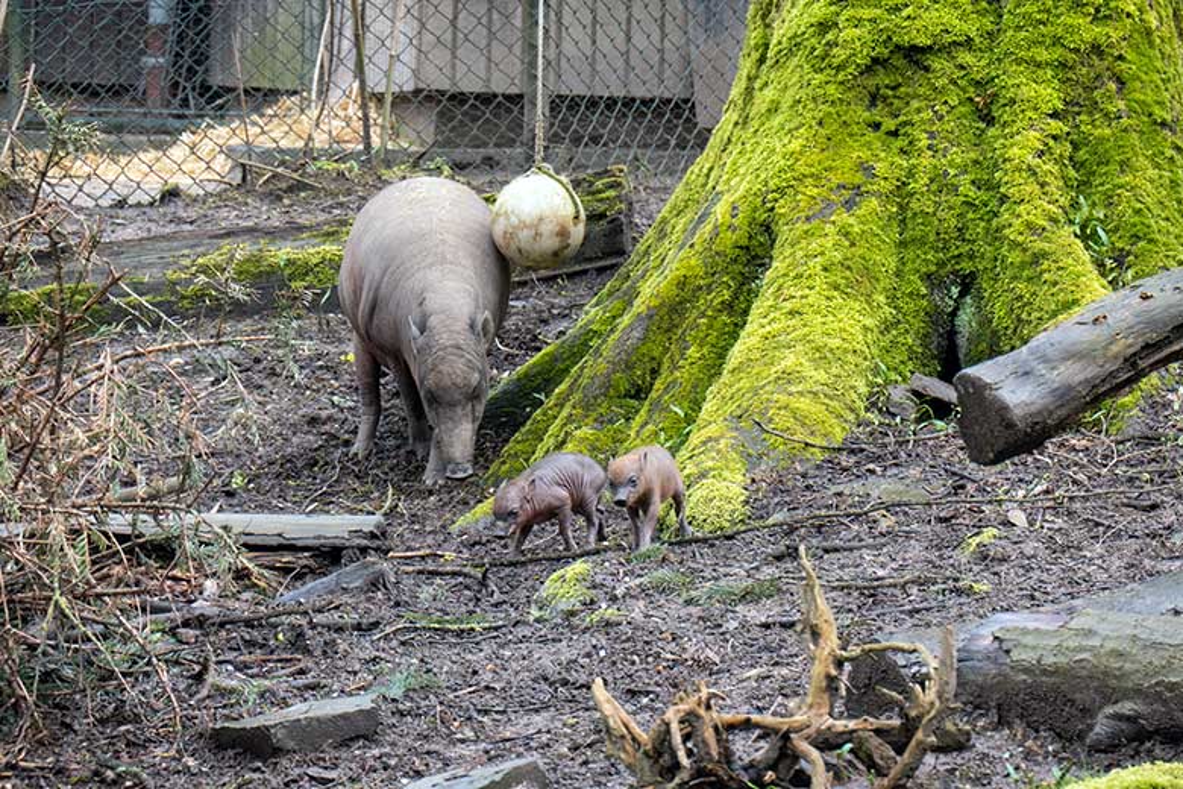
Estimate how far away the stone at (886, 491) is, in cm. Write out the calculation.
Endpoints: (829, 493), (928, 491)
Actual size: about 35.5 cm
Size in the image = sqrt((928 - 829)^2 + (493 - 491)^2) = 99 px
Focal length: about 3500 px
Distance = focal length * actual size / size in the image = 3500 * 35.5 / 99 = 1255.1 cm
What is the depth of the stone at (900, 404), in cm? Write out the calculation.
Endpoints: (902, 384), (902, 419)
Actual size: about 13.8 cm
Size in the image = 419 - 384 = 35 px
Distance = focal length * actual size / size in the image = 3500 * 13.8 / 35 = 1380.0 cm
